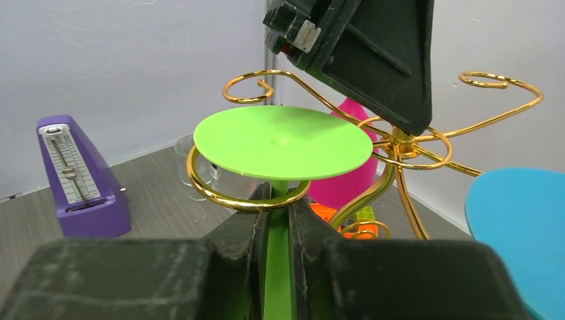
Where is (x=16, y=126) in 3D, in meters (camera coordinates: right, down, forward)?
(-0.509, -0.066, 0.543)

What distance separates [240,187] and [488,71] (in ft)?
1.551

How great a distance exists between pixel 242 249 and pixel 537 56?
515 mm

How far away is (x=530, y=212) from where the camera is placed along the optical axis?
92 mm

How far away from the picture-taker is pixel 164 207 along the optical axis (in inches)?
21.25

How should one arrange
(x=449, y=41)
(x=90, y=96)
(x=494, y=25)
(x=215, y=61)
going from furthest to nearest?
(x=215, y=61) > (x=90, y=96) > (x=449, y=41) > (x=494, y=25)

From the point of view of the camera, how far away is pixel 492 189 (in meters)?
0.099

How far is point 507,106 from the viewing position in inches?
17.41

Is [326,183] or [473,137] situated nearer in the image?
[326,183]

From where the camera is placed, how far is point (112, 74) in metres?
0.601

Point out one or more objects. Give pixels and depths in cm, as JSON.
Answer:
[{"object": "purple metronome", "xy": [80, 177], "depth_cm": 42.3}]

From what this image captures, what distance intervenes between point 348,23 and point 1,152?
0.717 metres

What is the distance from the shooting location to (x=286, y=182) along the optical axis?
0.116 meters

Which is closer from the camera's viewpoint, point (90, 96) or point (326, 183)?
point (326, 183)

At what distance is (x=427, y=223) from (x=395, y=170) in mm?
438

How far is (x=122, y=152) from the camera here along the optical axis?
70.0 centimetres

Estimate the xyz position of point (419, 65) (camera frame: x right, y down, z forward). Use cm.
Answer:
(6.7, -4.8, 14.2)

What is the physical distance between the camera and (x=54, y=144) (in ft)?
1.271
